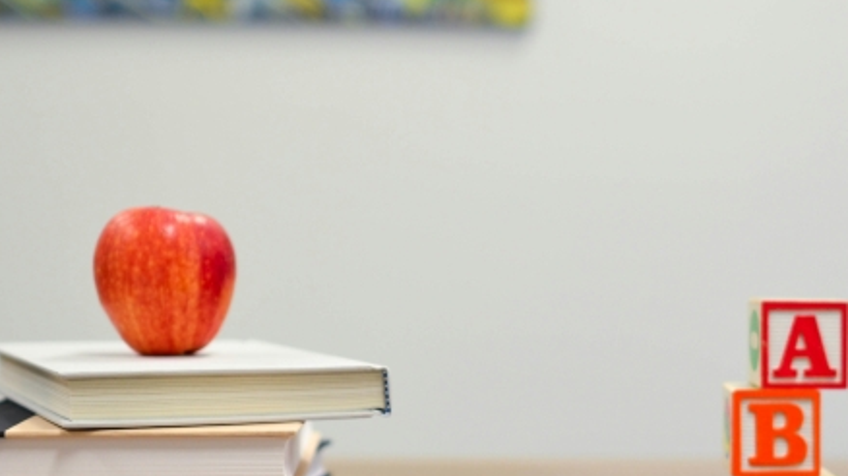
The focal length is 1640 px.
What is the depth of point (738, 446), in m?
0.844
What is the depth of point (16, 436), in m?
0.781
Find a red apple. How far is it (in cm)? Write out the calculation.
Location: (165, 277)
Edge pixels: (138, 208), (192, 351)
Span in the image = sqrt((192 - 138)**2 + (351 - 208)**2) = 153 px
Actual span ~ 8.8 cm
Distance = focal length * actual span / span in the image = 1640 * 8.8 / 153 = 94.3 cm
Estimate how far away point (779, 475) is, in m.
0.843
